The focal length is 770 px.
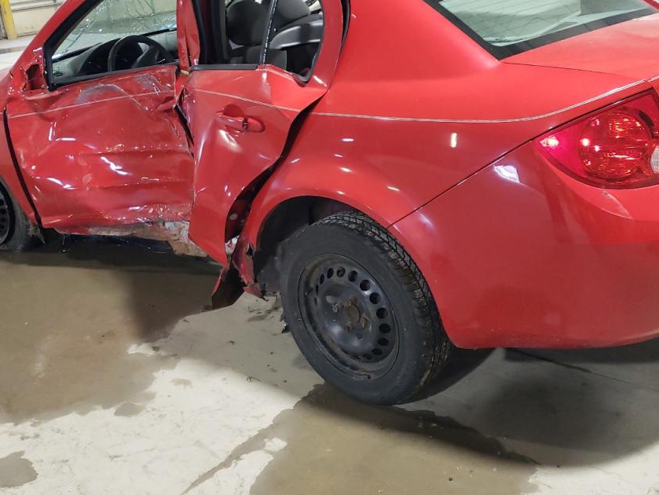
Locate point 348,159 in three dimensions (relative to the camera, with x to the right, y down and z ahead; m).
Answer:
(0.05, -0.26, 2.20)

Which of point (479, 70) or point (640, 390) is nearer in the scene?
point (479, 70)

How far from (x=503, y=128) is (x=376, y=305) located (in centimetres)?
72

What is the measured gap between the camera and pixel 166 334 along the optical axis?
3164 millimetres

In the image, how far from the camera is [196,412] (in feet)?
8.56

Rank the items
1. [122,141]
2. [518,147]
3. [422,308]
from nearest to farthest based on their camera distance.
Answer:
[518,147] < [422,308] < [122,141]

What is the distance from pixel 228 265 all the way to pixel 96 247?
163cm

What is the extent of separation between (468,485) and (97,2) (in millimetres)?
2402

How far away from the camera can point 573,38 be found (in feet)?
7.23

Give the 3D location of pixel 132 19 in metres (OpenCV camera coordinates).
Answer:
(-0.91, -1.06, 3.53)

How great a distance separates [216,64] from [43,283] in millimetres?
1640

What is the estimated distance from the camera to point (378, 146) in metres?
2.12

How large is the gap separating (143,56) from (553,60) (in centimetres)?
195

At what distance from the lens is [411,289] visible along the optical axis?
2.18 m

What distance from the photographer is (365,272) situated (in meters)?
2.29

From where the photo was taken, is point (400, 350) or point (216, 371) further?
point (216, 371)

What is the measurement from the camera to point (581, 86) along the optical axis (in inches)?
72.1

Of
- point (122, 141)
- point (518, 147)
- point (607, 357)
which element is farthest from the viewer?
point (122, 141)

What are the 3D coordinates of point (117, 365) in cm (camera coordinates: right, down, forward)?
(-80, 44, 296)

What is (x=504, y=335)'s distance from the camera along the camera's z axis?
2084mm

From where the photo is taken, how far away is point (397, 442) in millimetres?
2342

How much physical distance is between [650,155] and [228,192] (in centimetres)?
135
